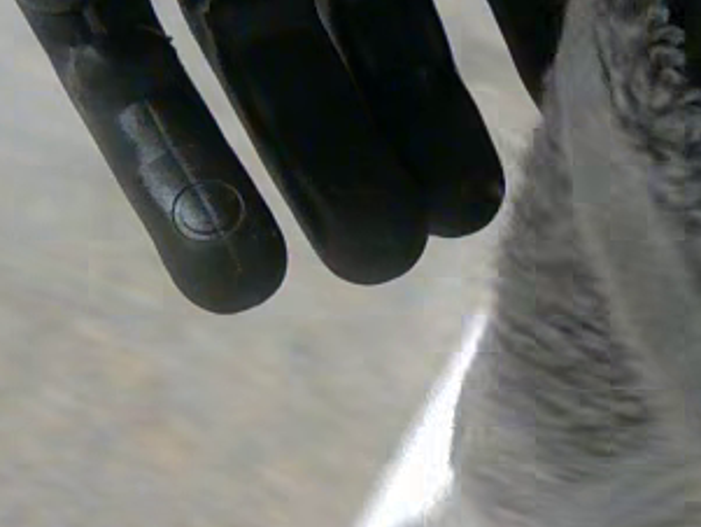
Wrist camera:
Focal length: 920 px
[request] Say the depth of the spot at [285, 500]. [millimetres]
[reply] Close to 648 millimetres.
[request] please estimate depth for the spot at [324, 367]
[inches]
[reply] Looks like 25.7 inches.
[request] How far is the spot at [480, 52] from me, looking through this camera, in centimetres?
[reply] The spot at [480, 52] sits about 67.1 centimetres away.
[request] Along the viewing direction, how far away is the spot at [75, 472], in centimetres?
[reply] Maybe 63.5 centimetres.
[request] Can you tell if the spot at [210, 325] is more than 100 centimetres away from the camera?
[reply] No.
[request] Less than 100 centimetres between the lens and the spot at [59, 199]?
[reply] Yes.
